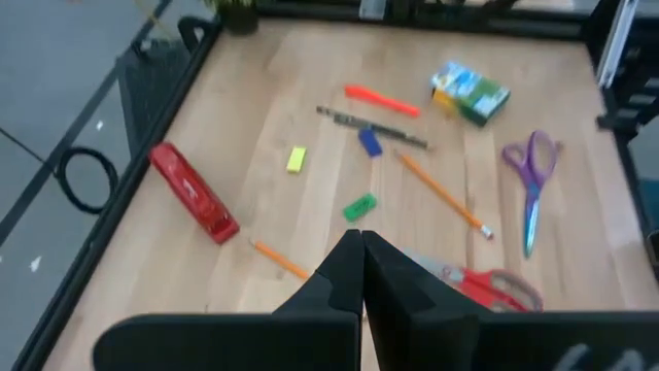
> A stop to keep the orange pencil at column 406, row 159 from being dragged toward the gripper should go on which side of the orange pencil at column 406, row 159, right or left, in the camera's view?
left
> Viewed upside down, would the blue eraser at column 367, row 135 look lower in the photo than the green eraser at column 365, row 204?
yes
